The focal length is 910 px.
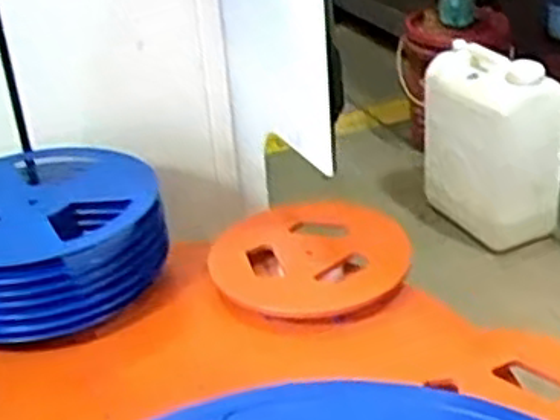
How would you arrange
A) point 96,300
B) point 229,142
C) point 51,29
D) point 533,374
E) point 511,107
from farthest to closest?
1. point 511,107
2. point 229,142
3. point 51,29
4. point 96,300
5. point 533,374

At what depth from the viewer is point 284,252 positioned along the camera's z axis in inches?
48.05

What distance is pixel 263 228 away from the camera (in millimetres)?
1249

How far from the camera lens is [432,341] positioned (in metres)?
1.059

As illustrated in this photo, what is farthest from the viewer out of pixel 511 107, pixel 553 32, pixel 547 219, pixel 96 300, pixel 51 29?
pixel 553 32

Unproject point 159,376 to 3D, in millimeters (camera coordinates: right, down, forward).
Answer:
(-141, 195, 1073)

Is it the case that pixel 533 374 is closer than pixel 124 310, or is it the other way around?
pixel 533 374

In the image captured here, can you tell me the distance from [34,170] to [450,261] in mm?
1010

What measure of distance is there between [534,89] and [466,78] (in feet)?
0.607

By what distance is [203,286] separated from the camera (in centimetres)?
120.9

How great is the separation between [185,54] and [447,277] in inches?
31.72

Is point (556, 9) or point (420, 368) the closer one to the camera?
point (420, 368)

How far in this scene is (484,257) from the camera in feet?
6.572

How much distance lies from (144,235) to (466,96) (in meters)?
1.073

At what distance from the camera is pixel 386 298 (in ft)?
3.714

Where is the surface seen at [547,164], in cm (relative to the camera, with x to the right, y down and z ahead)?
(59.4, -10.2, 199.7)

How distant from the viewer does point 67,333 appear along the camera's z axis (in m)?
1.133

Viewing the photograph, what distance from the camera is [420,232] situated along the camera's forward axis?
6.706 ft

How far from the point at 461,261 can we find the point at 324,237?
799 mm

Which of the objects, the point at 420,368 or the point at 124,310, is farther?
the point at 124,310

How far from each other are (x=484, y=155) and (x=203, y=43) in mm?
730

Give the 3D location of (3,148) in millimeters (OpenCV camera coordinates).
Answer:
(-405, -90, 1354)

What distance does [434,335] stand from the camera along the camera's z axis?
107.1cm
